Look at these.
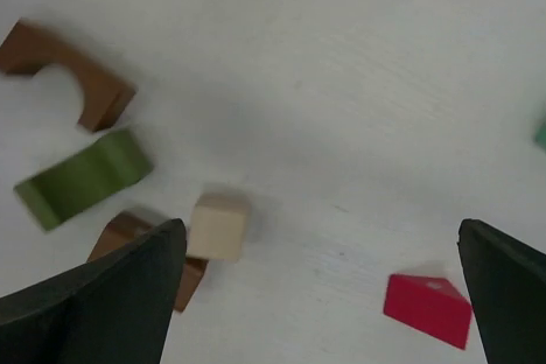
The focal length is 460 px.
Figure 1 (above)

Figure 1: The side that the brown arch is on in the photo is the left.
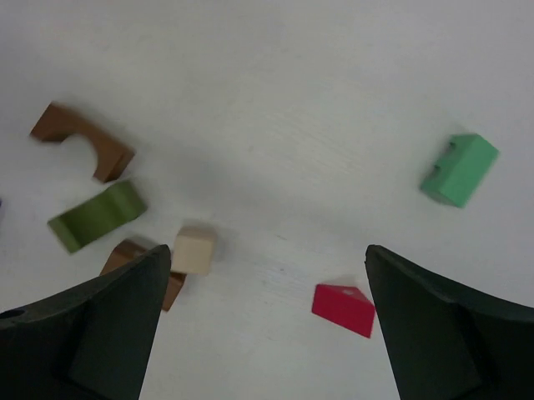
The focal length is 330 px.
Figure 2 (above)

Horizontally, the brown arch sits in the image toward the left.
